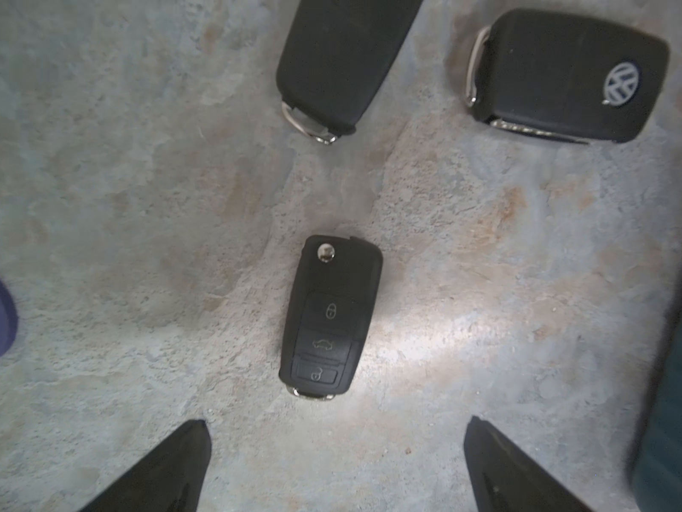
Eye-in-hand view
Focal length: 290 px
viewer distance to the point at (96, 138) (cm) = 10.3
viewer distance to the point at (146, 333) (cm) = 12.1
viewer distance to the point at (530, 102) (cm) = 9.9
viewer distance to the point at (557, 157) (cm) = 11.7
